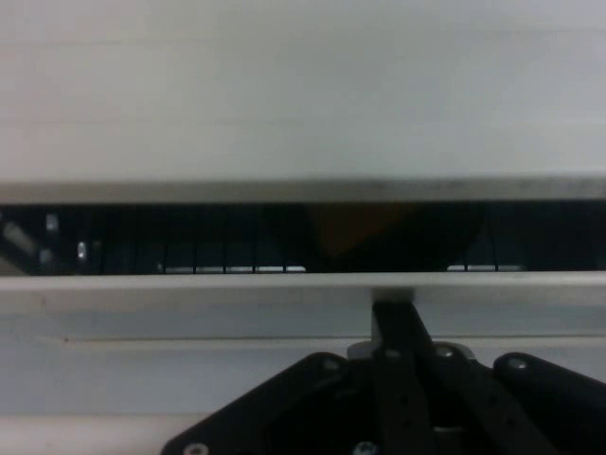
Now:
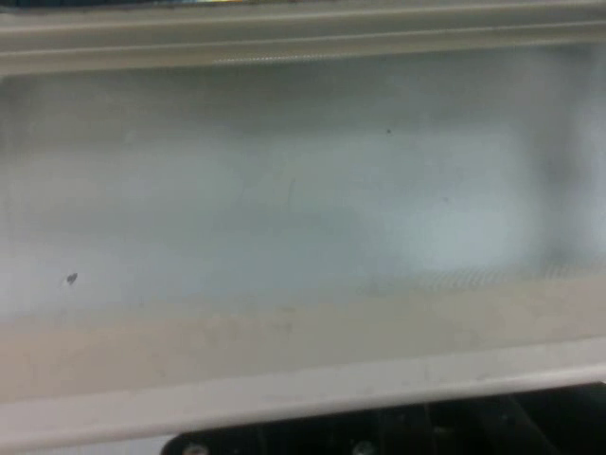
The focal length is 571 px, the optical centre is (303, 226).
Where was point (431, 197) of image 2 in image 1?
out of view
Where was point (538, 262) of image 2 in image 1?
out of view
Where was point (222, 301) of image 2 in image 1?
out of view
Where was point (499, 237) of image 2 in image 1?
out of view
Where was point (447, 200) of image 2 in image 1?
out of view
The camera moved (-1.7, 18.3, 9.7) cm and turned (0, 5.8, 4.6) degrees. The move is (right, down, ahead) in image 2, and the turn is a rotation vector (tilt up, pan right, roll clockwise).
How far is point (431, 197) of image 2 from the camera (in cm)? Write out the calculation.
Match in image 1: out of view, so can't triangulate
Estimated depth: about 32.5 cm
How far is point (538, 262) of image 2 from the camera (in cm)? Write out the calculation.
Match in image 1: out of view, so can't triangulate
Estimated depth: about 31.5 cm
